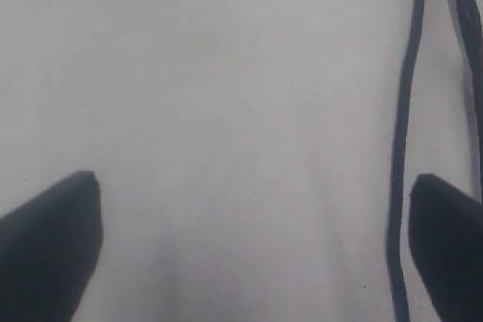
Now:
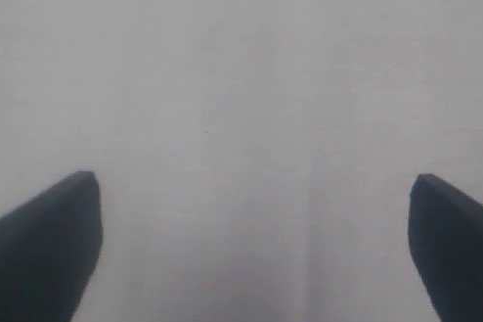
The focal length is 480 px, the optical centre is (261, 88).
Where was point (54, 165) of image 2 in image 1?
out of view
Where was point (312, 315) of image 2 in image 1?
out of view
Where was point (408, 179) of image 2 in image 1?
[245, 164]
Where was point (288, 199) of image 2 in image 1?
[127, 218]
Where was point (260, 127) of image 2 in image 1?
[86, 154]
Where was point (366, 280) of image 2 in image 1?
[217, 274]
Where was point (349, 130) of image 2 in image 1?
[179, 132]
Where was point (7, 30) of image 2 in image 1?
out of view
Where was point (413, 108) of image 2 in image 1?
[239, 93]
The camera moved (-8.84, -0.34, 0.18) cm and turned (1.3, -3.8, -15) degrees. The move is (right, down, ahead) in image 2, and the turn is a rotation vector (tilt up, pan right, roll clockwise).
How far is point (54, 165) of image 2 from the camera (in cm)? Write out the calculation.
In image 1: out of view, so can't triangulate
Estimated depth: about 25.9 cm
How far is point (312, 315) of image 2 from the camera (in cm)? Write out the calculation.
In image 1: out of view, so can't triangulate
Estimated depth: about 24.9 cm
